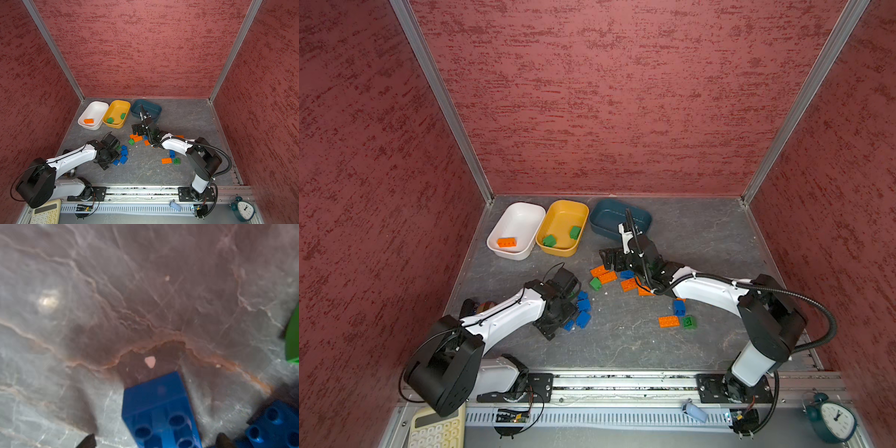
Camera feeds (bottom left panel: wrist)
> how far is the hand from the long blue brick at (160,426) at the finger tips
2.7 cm
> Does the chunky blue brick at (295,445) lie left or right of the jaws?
Right
